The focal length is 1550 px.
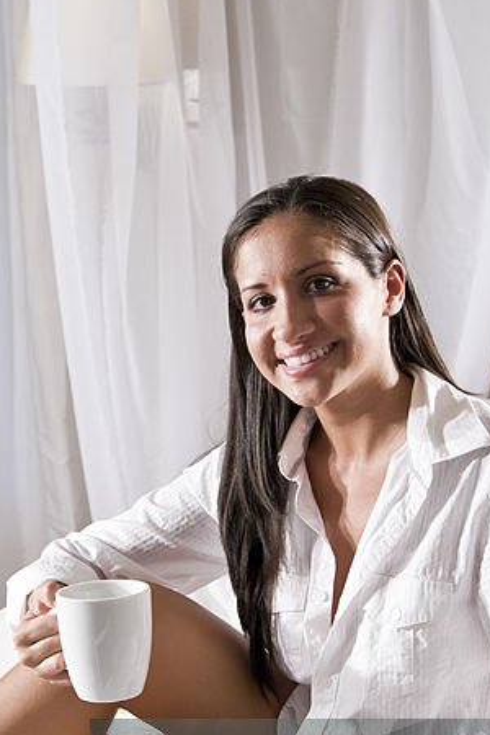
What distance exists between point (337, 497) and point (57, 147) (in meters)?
1.18

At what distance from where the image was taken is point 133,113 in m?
2.71

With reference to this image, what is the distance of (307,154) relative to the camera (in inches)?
112

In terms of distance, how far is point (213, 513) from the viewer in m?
1.84

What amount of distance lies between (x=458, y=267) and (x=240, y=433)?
1021 mm

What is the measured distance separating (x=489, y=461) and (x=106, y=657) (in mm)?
467

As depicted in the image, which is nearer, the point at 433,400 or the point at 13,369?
the point at 433,400

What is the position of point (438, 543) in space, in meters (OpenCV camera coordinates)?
(0.20, 0.18, 1.58)

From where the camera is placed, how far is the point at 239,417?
1.81 m

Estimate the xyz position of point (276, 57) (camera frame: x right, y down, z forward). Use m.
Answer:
(0.06, -0.55, 2.85)

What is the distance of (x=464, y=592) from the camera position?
5.14 ft

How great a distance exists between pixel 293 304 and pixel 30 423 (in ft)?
4.69

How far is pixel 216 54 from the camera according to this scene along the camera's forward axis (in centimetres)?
279

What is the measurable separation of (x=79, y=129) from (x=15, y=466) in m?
0.68

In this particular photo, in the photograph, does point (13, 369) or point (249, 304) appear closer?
point (249, 304)

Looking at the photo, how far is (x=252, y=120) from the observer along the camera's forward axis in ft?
9.36

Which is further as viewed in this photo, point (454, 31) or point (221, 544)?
point (454, 31)

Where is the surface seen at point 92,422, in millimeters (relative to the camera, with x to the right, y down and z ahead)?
(-273, 98, 2769)

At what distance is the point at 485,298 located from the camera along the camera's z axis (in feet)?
8.70

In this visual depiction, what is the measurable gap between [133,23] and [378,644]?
1.45 metres

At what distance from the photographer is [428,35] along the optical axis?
271 centimetres
